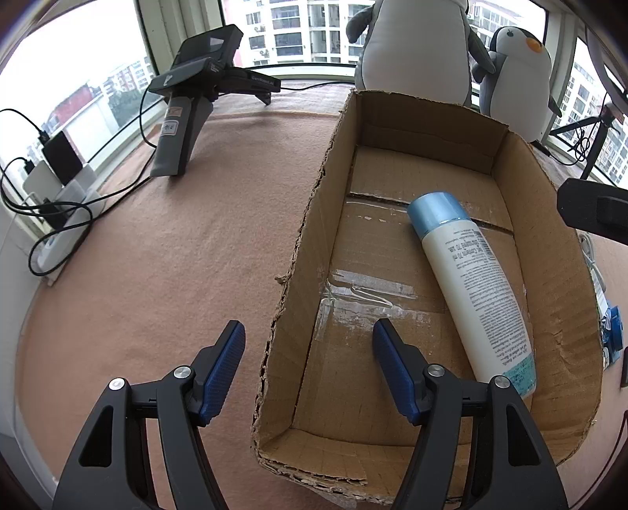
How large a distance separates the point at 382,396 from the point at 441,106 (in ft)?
0.722

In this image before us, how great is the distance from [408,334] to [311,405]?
6.9cm

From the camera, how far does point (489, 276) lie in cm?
10.8

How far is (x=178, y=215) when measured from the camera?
190mm

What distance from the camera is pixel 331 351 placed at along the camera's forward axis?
0.420 ft

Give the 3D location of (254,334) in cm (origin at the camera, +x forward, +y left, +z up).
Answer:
(13.6, 3.5, -4.3)

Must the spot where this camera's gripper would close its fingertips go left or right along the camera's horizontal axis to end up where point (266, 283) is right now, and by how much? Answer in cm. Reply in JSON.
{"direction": "left", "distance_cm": 3.0}

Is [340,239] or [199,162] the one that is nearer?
[340,239]

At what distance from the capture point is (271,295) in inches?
5.79

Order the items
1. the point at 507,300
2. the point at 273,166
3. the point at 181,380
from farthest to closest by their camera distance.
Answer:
the point at 273,166 → the point at 507,300 → the point at 181,380

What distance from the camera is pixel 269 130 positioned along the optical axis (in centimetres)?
24.3

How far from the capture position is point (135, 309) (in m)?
0.149

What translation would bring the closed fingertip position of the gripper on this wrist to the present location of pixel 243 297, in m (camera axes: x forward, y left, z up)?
(0.017, 0.044, 0.012)

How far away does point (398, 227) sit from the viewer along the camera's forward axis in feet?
0.543

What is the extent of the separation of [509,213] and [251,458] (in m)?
0.277

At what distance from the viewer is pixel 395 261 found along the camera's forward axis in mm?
153

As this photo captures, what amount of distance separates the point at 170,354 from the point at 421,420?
0.148m

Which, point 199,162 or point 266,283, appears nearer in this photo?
point 266,283

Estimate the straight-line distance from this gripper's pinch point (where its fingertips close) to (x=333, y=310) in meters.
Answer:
0.016

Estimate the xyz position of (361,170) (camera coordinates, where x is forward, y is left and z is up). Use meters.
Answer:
(0.195, -0.041, 0.080)

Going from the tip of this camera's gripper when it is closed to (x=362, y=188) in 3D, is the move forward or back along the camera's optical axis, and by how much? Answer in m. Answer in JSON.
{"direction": "forward", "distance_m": 0.054}

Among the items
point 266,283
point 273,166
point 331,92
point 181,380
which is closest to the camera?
point 181,380

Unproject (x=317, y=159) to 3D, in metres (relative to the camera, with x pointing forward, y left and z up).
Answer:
(0.208, -0.003, 0.095)

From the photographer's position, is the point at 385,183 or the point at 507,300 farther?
the point at 385,183

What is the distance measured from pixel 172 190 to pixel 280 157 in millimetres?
116

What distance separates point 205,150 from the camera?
23.9 centimetres

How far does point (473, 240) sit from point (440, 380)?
0.298 feet
